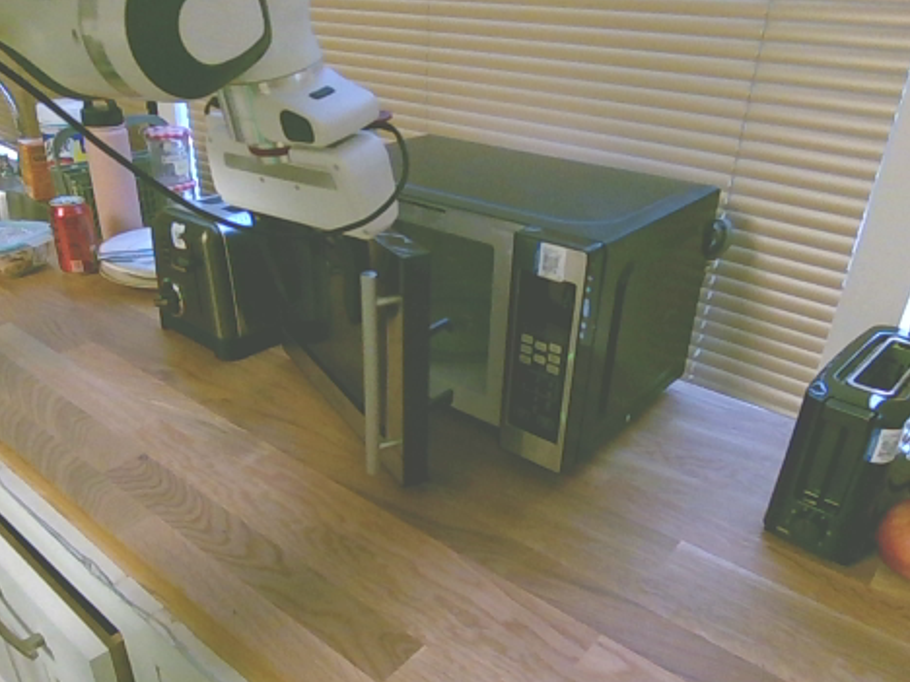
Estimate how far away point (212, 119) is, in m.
0.677
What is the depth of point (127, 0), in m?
0.458
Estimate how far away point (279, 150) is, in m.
0.605
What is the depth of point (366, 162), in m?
0.576
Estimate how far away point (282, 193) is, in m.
0.645
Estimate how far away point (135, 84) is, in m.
0.499
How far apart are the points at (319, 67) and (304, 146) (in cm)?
6.3
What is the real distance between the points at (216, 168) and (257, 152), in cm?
9.1
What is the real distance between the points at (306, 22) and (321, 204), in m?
0.132
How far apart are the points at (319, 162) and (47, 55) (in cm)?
19.7
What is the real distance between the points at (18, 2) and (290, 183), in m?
0.220
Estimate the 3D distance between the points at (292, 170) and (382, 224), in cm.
9.1
